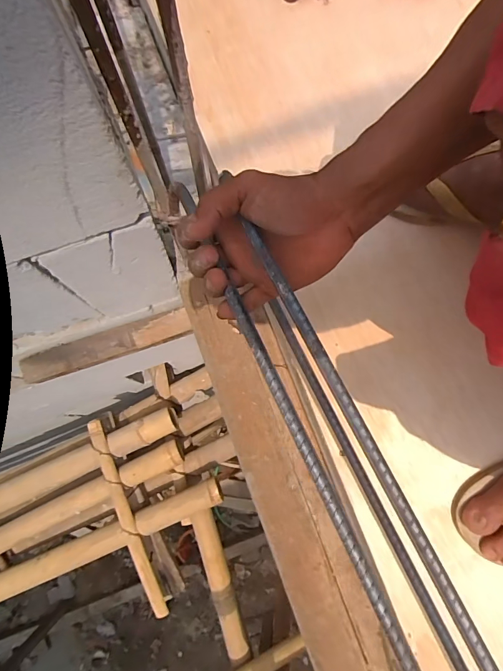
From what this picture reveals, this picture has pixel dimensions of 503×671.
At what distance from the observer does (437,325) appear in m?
0.431

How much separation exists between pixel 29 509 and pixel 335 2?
1.092 meters

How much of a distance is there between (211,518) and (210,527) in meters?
0.023

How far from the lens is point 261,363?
269 millimetres

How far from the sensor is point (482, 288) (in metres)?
0.218

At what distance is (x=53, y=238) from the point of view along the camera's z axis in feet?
1.039

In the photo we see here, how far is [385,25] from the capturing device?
51.8 centimetres

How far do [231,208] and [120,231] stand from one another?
0.137 meters

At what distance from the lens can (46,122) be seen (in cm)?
21.7

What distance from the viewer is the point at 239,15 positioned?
515mm

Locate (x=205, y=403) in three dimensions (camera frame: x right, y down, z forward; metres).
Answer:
(-0.118, 0.176, 1.004)

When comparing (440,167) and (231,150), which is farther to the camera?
(231,150)

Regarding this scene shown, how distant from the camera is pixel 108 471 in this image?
0.859 meters

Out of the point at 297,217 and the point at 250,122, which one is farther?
the point at 250,122

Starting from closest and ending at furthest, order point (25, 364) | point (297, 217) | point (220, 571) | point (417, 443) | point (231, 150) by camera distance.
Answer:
1. point (297, 217)
2. point (417, 443)
3. point (231, 150)
4. point (25, 364)
5. point (220, 571)

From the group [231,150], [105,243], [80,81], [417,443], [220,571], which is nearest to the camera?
[80,81]

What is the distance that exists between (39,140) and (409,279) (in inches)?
14.56

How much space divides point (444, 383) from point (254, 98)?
40.5 centimetres

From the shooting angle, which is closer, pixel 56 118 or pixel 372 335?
pixel 56 118

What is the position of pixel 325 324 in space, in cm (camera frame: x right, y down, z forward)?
(8.1, -1.2, 42.9)

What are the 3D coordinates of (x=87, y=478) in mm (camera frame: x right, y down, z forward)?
(-386, 337, 919)

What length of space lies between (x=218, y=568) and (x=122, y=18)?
3.774ft

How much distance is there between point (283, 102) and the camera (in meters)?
0.484
